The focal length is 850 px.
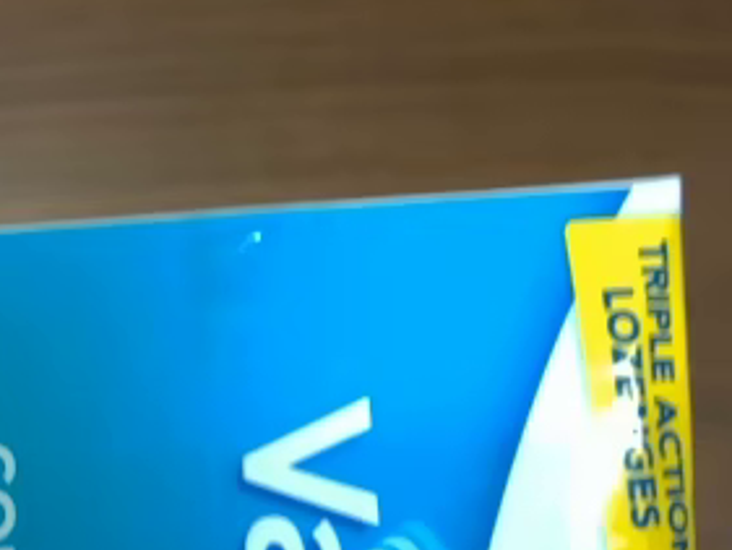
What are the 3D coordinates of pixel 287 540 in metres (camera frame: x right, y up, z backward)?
(-0.007, -0.022, -0.069)

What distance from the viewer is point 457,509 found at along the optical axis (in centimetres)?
7.0

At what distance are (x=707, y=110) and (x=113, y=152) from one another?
9.17 inches

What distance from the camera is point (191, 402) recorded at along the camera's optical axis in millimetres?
70

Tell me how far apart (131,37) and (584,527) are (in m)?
0.342

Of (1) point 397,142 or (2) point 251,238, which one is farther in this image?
(1) point 397,142

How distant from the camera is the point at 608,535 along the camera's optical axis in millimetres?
70

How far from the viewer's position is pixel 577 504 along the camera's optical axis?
0.070m

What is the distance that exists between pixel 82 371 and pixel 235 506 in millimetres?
17

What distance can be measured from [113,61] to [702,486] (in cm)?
28.6

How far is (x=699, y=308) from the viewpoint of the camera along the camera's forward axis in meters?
0.303

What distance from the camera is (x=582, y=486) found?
7.1 centimetres

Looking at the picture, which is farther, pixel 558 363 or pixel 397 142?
pixel 397 142

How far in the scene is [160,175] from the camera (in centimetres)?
34.4

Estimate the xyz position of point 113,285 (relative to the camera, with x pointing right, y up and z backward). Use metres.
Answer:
(-0.022, -0.001, -0.071)

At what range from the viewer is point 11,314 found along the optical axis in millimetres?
70

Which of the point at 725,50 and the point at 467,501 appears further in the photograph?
the point at 725,50

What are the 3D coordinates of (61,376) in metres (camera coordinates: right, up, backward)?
(-0.026, -0.009, -0.070)

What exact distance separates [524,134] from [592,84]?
0.032m

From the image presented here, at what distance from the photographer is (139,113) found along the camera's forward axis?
35.4 cm
